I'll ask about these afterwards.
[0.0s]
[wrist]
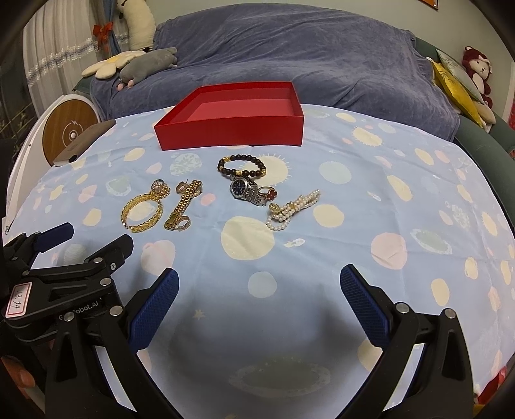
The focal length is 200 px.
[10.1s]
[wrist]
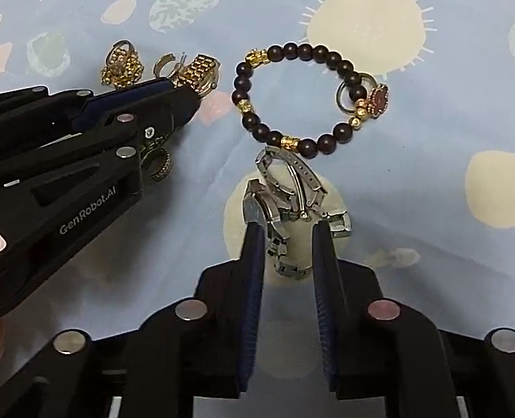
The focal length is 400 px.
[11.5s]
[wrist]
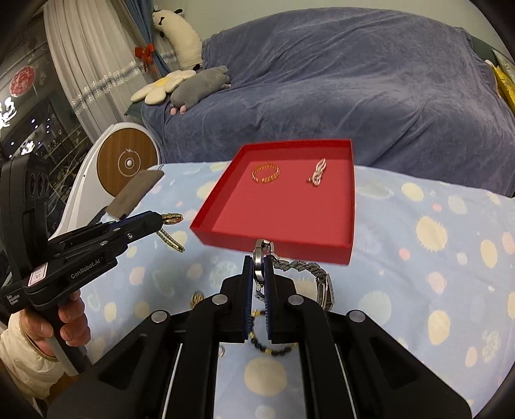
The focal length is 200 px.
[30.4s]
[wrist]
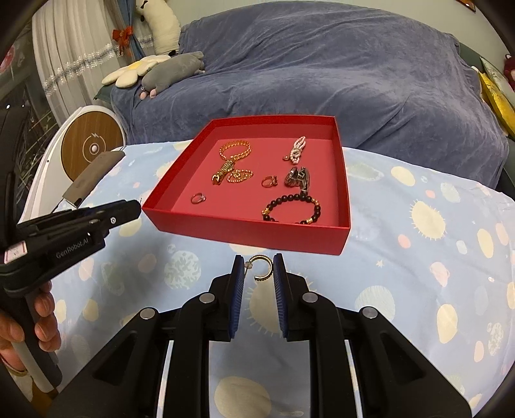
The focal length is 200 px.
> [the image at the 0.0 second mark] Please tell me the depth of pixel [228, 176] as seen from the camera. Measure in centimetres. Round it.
25
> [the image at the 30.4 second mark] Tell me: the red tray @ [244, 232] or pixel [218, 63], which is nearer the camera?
red tray @ [244, 232]
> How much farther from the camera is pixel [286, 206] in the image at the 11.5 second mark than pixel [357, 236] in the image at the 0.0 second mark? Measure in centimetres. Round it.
16
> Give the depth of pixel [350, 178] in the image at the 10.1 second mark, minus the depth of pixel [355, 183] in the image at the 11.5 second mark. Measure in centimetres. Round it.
-17
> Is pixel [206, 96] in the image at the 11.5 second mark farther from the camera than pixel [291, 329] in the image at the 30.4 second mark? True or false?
true
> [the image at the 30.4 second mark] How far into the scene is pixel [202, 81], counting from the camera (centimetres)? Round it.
84
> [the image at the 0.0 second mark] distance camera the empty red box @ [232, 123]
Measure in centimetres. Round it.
27
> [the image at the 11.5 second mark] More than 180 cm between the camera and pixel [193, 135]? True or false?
false
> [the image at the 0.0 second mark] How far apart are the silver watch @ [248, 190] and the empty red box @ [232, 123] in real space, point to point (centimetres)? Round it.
12
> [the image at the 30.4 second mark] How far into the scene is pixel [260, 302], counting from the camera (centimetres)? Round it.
18
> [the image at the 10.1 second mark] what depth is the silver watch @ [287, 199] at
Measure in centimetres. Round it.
16
